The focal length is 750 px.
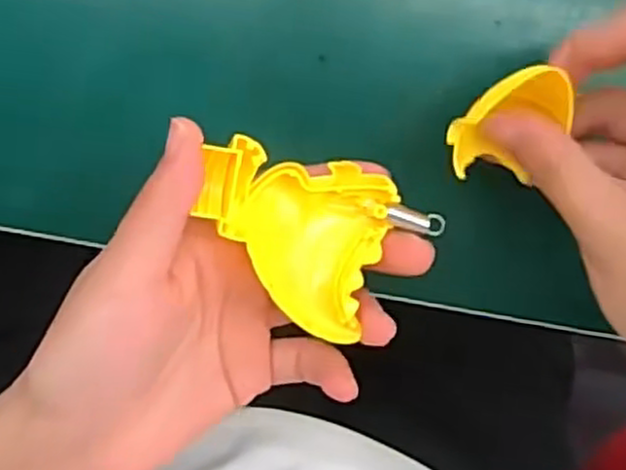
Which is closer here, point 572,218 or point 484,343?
point 572,218

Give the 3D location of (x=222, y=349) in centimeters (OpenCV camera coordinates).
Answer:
(-3.3, 4.1, 26.8)

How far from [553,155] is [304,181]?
8.3 centimetres

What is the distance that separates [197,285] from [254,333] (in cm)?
3.2

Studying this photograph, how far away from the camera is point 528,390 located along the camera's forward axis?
0.420 meters

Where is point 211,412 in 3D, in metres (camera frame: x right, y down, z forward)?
(-0.037, 0.063, 0.270)

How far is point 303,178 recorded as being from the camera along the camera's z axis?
0.850 feet

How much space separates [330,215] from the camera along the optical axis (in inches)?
10.30

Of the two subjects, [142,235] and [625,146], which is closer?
[142,235]

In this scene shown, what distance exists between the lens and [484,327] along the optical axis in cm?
41.0

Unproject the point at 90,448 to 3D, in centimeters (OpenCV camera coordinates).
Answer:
(-7.1, 6.8, 24.0)

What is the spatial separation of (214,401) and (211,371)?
0.038ft

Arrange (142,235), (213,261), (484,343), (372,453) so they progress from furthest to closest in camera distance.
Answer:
(484,343), (372,453), (213,261), (142,235)

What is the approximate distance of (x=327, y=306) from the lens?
0.841 ft

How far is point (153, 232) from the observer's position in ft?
0.759

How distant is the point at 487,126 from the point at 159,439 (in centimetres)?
15.4

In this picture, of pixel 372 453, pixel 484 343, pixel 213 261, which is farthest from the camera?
pixel 484 343

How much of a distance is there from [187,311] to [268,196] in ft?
0.160

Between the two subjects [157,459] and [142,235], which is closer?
[142,235]

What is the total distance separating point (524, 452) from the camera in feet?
1.365

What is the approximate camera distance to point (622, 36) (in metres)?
0.220

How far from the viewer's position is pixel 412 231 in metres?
0.248

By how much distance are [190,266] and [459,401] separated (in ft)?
0.680
